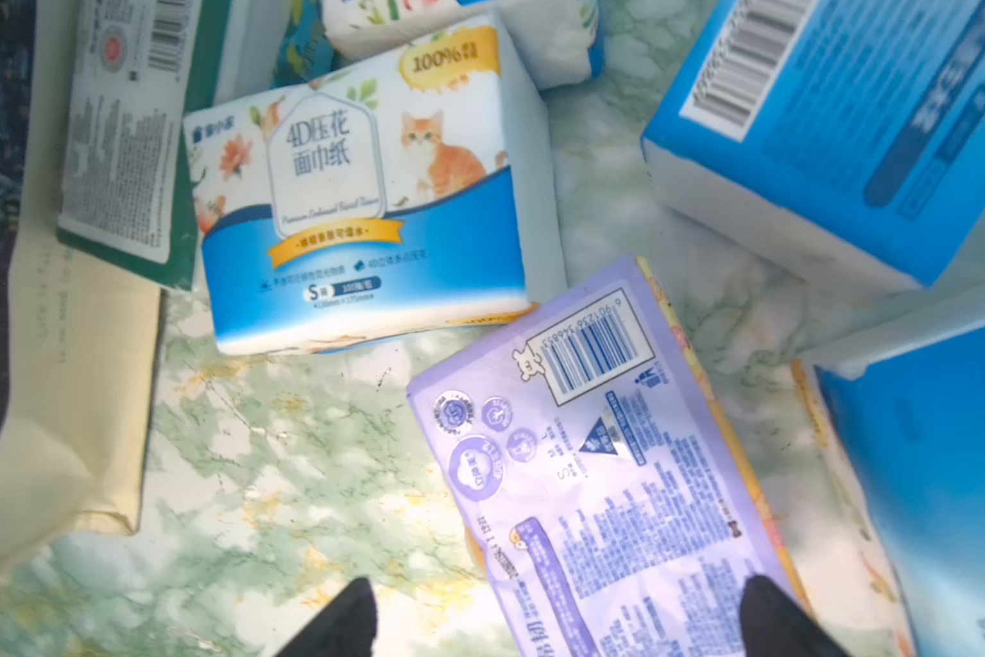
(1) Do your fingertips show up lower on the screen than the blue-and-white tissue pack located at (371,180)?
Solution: Yes.
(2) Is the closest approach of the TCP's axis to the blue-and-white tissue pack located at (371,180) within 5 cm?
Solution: No.
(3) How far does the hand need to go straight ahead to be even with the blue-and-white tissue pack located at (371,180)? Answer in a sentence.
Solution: The blue-and-white tissue pack located at (371,180) lies ahead of the gripper tips, along the gripper axis, by 9.4 cm.
